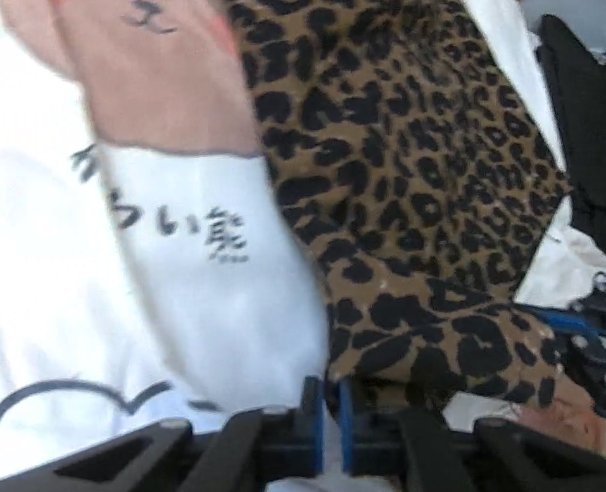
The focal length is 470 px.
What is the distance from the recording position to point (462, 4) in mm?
360

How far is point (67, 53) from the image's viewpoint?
17.7 cm

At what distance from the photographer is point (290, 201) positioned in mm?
224

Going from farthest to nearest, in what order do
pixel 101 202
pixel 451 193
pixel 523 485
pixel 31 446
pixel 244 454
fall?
pixel 451 193, pixel 101 202, pixel 31 446, pixel 244 454, pixel 523 485

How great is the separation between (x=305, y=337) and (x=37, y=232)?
0.135m

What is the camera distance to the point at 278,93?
8.67 inches

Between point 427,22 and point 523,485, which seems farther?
point 427,22

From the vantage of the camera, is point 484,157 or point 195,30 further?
point 484,157

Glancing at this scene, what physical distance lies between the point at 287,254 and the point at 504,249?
0.180 m

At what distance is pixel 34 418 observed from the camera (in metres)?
0.145

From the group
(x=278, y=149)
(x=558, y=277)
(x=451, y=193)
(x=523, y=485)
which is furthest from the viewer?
(x=558, y=277)

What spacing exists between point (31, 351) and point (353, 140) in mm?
182

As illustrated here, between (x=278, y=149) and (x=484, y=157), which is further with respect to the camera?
(x=484, y=157)

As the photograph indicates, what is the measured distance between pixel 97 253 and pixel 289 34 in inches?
5.62

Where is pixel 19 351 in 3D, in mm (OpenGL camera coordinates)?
(-109, -38, -149)

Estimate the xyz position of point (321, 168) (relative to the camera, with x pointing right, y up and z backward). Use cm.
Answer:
(0.9, 3.8, -22.6)

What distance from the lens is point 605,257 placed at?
1.464 feet

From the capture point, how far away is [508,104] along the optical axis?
37.3 centimetres

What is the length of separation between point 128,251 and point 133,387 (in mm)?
56

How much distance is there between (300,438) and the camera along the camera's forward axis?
9.4 centimetres

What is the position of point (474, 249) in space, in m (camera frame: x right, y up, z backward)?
(0.118, -0.002, -0.301)

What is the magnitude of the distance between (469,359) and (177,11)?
0.736 feet

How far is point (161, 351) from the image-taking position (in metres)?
0.179
